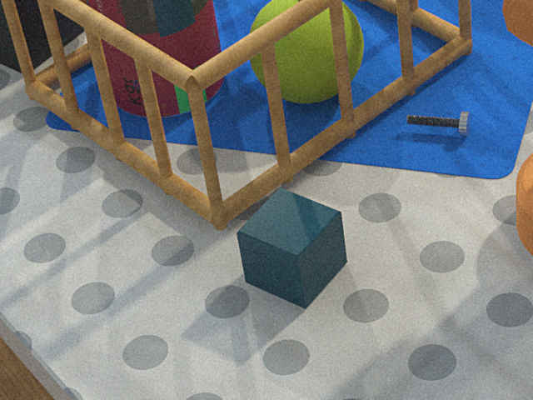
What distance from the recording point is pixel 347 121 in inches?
35.65

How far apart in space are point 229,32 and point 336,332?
0.275 meters

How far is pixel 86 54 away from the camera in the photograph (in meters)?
0.988

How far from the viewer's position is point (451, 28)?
959 mm

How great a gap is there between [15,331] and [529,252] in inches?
10.98

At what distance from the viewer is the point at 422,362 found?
783 mm

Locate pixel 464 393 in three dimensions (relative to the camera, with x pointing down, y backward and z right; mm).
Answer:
(96, -765, 98)

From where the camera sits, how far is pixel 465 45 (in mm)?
949

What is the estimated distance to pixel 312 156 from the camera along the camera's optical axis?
893 millimetres

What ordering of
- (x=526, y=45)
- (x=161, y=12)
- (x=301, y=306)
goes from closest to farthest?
1. (x=301, y=306)
2. (x=161, y=12)
3. (x=526, y=45)

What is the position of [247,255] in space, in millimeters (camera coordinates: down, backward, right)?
(29, -819, -10)

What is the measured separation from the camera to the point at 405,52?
0.915m

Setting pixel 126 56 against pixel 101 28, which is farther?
pixel 126 56

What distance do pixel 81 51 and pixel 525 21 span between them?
34.8 centimetres

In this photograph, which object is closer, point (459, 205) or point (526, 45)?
point (459, 205)

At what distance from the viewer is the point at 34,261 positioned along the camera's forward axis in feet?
2.858

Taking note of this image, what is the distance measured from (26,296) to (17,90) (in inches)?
7.33

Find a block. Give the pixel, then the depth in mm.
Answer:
[292, 247], 797 mm
